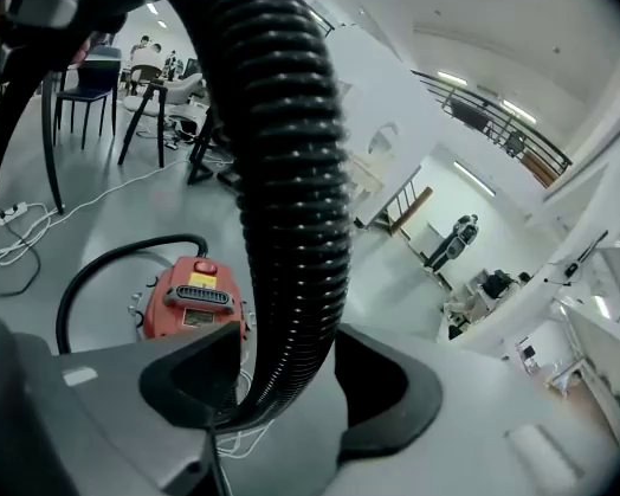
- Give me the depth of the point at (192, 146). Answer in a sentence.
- The range from the camera to the point at (192, 146) is 1.59 m.
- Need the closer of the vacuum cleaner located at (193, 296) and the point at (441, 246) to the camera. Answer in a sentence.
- In the comparison between the vacuum cleaner located at (193, 296) and the point at (441, 246), the closer to the camera is the vacuum cleaner located at (193, 296).
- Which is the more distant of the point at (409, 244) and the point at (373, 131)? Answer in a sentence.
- Seen from the camera, of the point at (409, 244) and the point at (373, 131) the further one is the point at (409, 244).
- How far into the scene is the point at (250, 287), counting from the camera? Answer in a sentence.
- Measured from the camera, the point at (250, 287) is 0.96 m away.
